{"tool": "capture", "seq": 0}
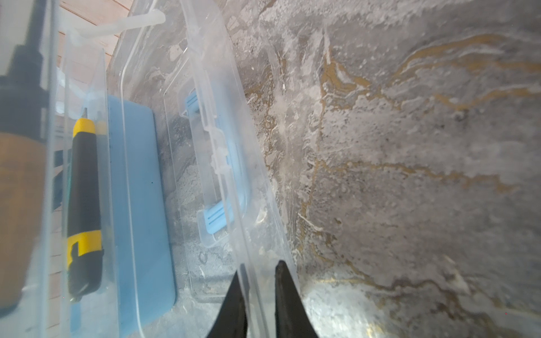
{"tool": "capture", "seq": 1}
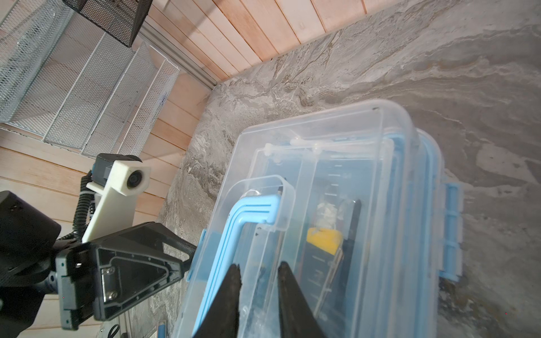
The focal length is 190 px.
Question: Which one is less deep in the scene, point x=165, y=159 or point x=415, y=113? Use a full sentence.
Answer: Weighing point x=165, y=159 against point x=415, y=113 for camera distance, the nearer is point x=415, y=113.

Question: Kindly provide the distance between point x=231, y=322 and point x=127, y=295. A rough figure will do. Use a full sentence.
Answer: The Euclidean distance from point x=231, y=322 to point x=127, y=295 measures 17 cm.

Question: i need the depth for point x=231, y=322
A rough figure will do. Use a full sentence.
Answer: The distance between the camera and point x=231, y=322 comes out to 6 cm.

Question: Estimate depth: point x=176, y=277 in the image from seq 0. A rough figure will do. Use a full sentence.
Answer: By my estimate, point x=176, y=277 in the image from seq 0 is 21 cm from the camera.

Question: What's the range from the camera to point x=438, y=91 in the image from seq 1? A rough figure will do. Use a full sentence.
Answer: The camera sees point x=438, y=91 in the image from seq 1 at a depth of 19 cm.

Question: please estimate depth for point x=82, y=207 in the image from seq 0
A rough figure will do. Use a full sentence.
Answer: The z-distance from the camera to point x=82, y=207 in the image from seq 0 is 14 cm.

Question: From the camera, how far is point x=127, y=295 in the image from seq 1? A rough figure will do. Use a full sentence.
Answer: The camera depth at point x=127, y=295 in the image from seq 1 is 18 cm.

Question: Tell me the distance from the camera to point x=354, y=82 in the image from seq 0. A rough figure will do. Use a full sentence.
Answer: Seen from the camera, point x=354, y=82 in the image from seq 0 lies at a depth of 11 cm.

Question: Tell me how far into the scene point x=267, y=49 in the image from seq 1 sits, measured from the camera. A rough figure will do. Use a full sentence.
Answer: Relative to the camera, point x=267, y=49 in the image from seq 1 sits at a depth of 49 cm.

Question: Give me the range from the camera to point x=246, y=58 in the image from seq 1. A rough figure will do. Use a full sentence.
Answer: Looking through the camera, point x=246, y=58 in the image from seq 1 is about 56 cm away.

